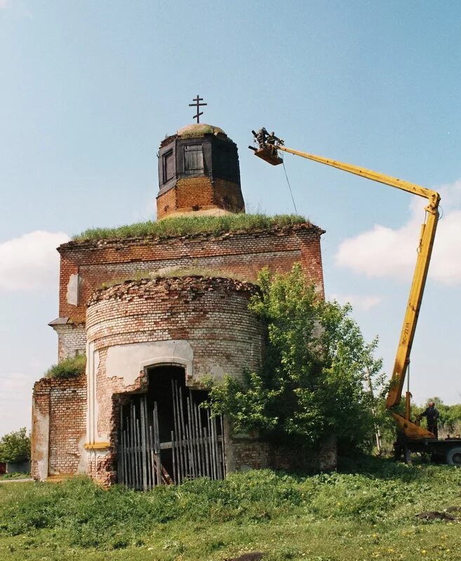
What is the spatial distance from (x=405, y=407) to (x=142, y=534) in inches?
319

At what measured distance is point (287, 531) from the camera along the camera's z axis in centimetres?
774

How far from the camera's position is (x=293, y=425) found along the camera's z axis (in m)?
11.4

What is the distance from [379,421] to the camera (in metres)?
12.3

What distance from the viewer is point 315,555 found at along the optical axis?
21.1 feet

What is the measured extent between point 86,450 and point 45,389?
2.51 m

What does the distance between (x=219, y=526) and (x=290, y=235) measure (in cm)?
933

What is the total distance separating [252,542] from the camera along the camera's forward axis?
7277 mm

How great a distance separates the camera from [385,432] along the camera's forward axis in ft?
44.6

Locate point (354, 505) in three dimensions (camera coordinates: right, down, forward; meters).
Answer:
(1.85, 3.36, 8.73)

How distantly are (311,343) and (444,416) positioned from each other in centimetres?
1785

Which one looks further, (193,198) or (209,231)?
(193,198)

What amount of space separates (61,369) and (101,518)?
5.93 meters

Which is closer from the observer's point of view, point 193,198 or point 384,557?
point 384,557

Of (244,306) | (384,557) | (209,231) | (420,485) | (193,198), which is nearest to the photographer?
(384,557)

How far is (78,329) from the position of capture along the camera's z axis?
1578cm

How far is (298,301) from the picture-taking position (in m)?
12.5

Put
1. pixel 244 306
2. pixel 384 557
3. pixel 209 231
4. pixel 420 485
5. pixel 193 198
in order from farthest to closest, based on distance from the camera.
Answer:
1. pixel 193 198
2. pixel 209 231
3. pixel 244 306
4. pixel 420 485
5. pixel 384 557

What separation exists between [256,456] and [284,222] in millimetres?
7025

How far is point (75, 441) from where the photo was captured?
1379 cm

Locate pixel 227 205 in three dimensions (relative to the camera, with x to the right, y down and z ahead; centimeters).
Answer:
(-9, -253, 1962)

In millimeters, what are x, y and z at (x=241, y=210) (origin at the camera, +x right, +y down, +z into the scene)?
(359, -2408, 20000)
